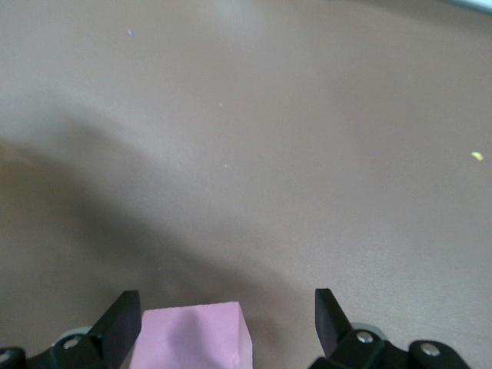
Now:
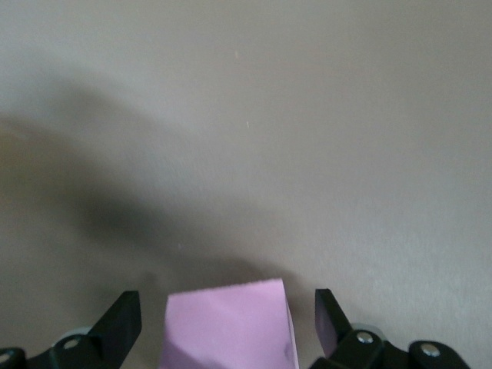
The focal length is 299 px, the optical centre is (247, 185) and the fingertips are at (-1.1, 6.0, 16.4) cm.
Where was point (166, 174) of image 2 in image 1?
[154, 203]
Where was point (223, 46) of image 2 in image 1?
[209, 97]
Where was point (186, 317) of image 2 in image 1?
[158, 329]
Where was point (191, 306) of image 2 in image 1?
[163, 320]
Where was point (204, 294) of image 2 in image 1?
[174, 310]
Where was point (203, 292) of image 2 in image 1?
[173, 309]
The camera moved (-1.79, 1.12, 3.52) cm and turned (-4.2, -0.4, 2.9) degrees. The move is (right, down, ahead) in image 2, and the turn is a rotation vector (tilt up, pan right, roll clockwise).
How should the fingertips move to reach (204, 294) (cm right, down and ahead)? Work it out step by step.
In image 1: (174, 310)
Lens distortion: small
Without the rotation = (174, 310) rotated by (4.2, 0.4, -2.9) degrees = (184, 288)
Parallax in x = 184 - 204 = -20 px
Pixels from centre = 184 - 247 = -63 px
Depth = (focal length · move right - pixels from centre · move ahead) / parallax = (299 · (-1.79) - (-63) · 3.52) / (-20) = (-535.21 - (-221.76)) / (-20) = -313.45 / (-20) = 15.7 cm
Right of the camera = (x - centre x) · depth / focal length = (204 - 247) · 15.7 / 299 = -2.3 cm
Down from the camera = (y - centre y) · depth / focal length = (294 - 185) · 15.7 / 299 = 5.7 cm
Offset = (right, down, depth) - fingertips = (-2.3, 5.7, 15.7) - (-1.1, 6.0, 16.4) = (-1.2, -0.3, -0.7) cm
Between the fingers? yes
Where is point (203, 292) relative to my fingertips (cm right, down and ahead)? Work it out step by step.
In image 1: (173, 309)
Lens distortion: small
Without the rotation = (173, 309) rotated by (4.2, 0.4, -2.9) degrees = (183, 287)
Parallax in x = 183 - 203 = -20 px
Pixels from centre = 183 - 247 = -64 px
Depth = (focal length · move right - pixels from centre · move ahead) / parallax = (299 · (-1.79) - (-64) · 3.52) / (-20) = (-535.21 - (-225.28)) / (-20) = -309.93 / (-20) = 15.5 cm
Right of the camera = (x - centre x) · depth / focal length = (203 - 247) · 15.5 / 299 = -2.3 cm
Down from the camera = (y - centre y) · depth / focal length = (292 - 185) · 15.5 / 299 = 5.5 cm
Offset = (right, down, depth) - fingertips = (-2.3, 5.5, 15.5) - (-1.1, 6.0, 16.4) = (-1.2, -0.5, -0.9) cm
Between the fingers? yes
